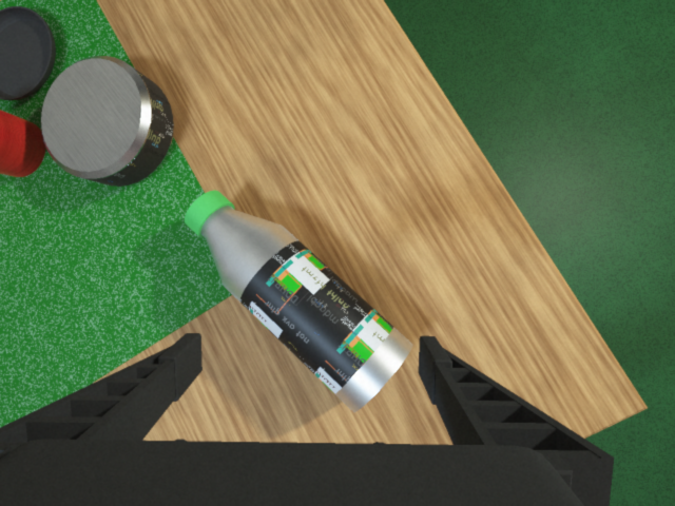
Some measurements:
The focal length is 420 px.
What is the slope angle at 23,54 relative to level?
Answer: 0°
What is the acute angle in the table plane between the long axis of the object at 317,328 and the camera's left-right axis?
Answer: 42°
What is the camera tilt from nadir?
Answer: 11°
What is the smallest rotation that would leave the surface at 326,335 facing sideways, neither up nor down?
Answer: 87°
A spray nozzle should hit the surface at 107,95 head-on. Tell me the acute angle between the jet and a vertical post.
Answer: 0°
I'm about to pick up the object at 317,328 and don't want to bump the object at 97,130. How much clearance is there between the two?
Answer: 5.8 centimeters
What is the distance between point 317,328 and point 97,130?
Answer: 20.0 centimeters
